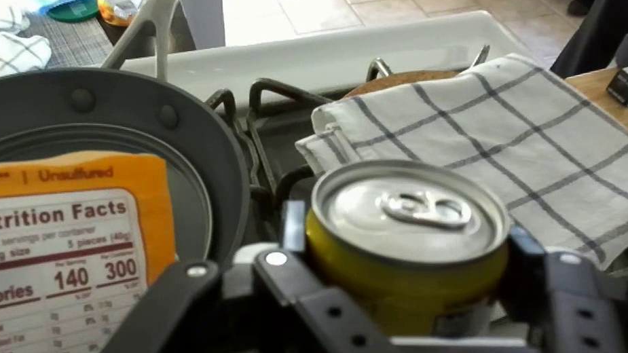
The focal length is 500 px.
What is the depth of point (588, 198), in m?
0.265
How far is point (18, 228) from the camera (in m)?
0.164
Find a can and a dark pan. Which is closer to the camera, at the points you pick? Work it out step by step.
Can: at (407, 225), depth ~ 14.0 cm
Dark pan: at (39, 115), depth ~ 29.9 cm
Comparison: 14.0 < 29.9
Closer: can
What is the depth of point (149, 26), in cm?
31.2
